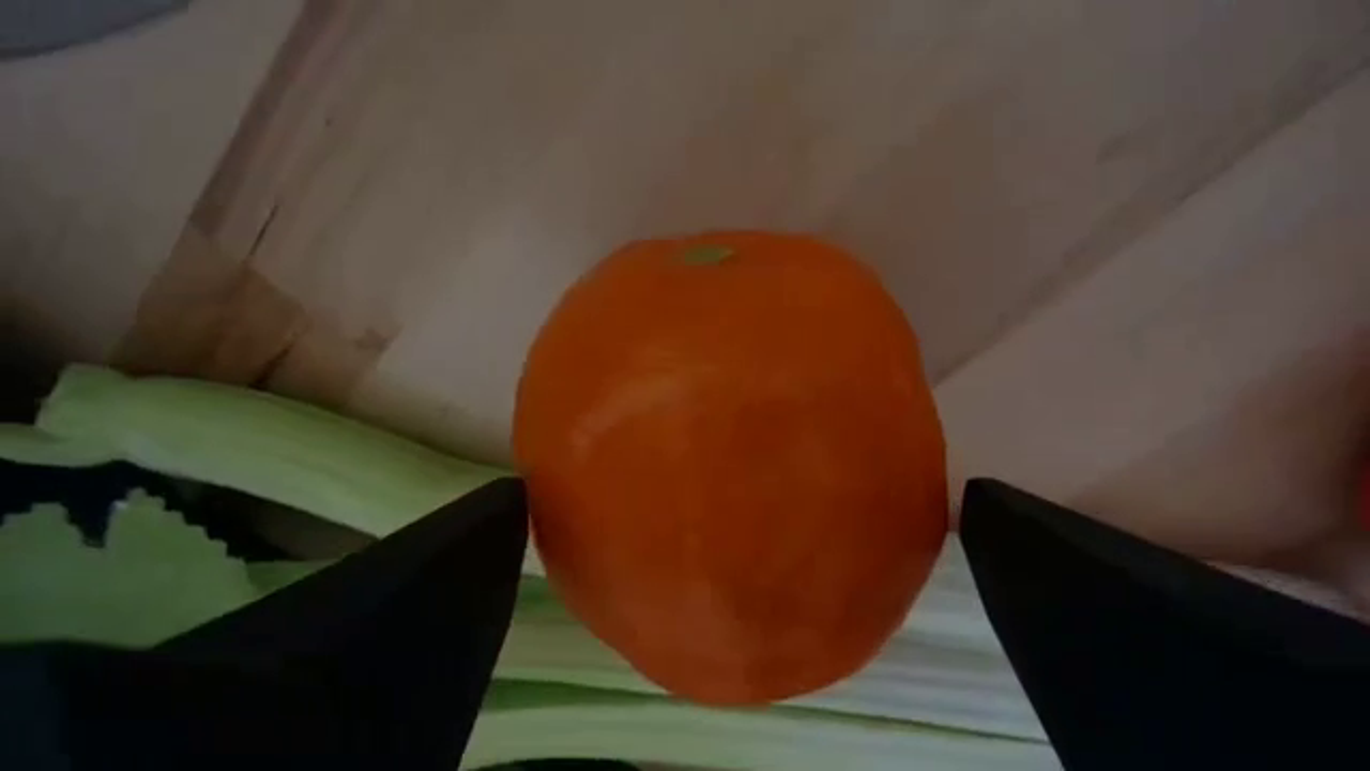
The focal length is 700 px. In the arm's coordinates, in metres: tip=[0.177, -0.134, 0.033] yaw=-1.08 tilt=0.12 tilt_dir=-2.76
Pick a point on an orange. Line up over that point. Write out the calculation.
Orange: pixel (728, 463)
Going straight down, the gripper lands at: (753, 512)
Offset right in the picture ≈ -0.004 m
Offset up in the picture ≈ 0.017 m
Picture right, in the arm's axes = (cos(yaw), sin(yaw)) = (cos(-1.08), sin(-1.08)) = (0.471, -0.882)
Picture up, in the arm's axes = (-sin(yaw), cos(yaw)) = (0.882, 0.471)
Move = offset right × picture right + offset up × picture up = -0.004 × (0.471, -0.882) + 0.017 × (0.882, 0.471) = (0.013, 0.012) m
Goal = tip + move = (0.177, -0.134) + (0.013, 0.012) = (0.190, -0.122) m
Distance to move = √(0.013² + 0.012²) = 0.018 m
Lined up before the move (within 0.02 m)? 0.018 < 0.02, so yes
